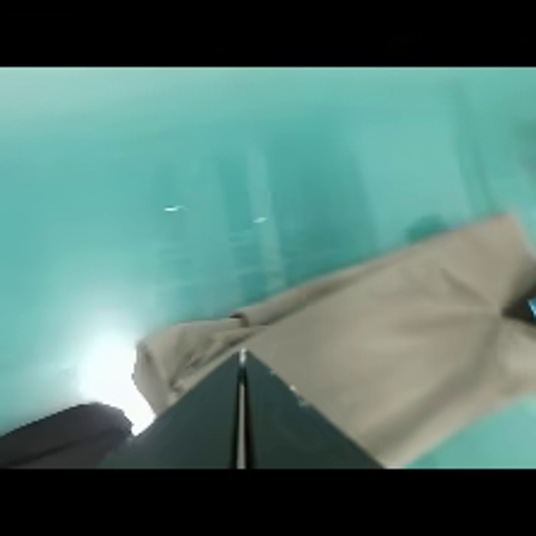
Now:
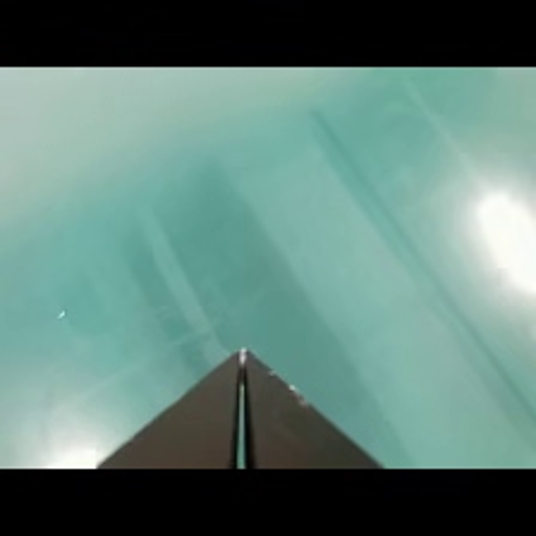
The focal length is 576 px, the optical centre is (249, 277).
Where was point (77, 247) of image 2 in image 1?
[285, 161]
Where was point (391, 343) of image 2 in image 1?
out of view
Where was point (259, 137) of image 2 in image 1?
[495, 100]
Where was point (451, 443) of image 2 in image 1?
out of view
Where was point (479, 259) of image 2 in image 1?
out of view
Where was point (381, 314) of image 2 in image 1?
out of view
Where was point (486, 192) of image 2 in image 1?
out of view
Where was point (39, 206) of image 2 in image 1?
[258, 110]
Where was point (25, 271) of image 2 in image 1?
[230, 170]
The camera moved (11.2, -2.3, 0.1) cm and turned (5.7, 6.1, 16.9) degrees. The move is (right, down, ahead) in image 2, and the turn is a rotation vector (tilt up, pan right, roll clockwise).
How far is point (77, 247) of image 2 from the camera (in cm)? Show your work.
Match in image 1: (285, 161)
Lens distortion: small
Corrected for the turn = (285, 161) rotated by (-5.7, -6.1, -16.9) degrees = (198, 222)
Shift in x = 198 - 77 = 121 px
Pixels from centre = 198 - 249 = -51 px
Depth = (focal length * move right - pixels from centre * move ahead) / shift = (576 * 11.2 - (-51) * 0.1) / 121 = (6451.2 - (-5.1)) / 121 = 6456.3 / 121 = 53.4 cm
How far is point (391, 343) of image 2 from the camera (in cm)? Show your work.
Match in image 1: out of view, so can't triangulate
Depth by eye ≈ 50.4 cm
